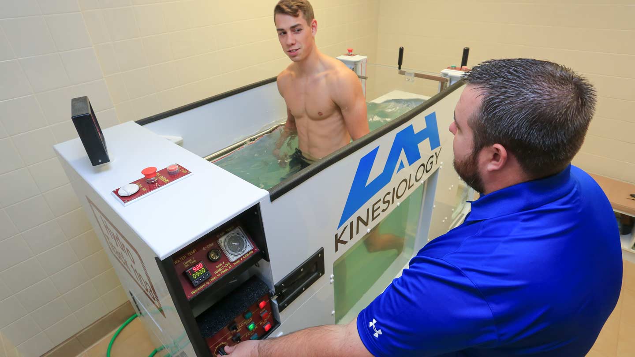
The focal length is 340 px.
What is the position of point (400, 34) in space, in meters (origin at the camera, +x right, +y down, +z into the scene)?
(0.88, -1.52, 3.54)

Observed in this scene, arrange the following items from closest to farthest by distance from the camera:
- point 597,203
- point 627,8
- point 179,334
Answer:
1. point 597,203
2. point 179,334
3. point 627,8

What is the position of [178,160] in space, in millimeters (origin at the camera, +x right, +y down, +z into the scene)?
(-452, -58, 1093)

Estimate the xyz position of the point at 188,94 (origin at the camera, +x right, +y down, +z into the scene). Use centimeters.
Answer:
(-86, -56, 223)

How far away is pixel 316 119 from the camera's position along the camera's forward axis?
73.2 inches

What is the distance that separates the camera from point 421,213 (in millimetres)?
2105

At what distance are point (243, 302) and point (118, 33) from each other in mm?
1651

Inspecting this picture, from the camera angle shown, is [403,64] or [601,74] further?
[403,64]

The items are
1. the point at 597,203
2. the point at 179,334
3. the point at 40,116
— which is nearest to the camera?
the point at 597,203

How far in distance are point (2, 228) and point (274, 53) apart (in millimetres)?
1993

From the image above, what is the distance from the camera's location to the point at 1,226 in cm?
155

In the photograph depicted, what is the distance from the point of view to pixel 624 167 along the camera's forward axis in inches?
108

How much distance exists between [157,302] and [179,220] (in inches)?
16.2

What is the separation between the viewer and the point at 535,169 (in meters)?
0.75

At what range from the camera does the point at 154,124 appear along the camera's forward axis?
1499 mm

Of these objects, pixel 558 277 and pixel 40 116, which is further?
pixel 40 116

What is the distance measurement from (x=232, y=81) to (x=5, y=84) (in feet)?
4.23

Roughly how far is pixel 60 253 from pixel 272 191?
1526 millimetres

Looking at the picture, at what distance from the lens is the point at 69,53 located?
1.55m

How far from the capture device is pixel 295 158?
79.6 inches

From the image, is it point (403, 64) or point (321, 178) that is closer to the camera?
point (321, 178)

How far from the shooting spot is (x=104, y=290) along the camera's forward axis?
2027mm

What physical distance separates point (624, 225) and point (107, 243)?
335 cm
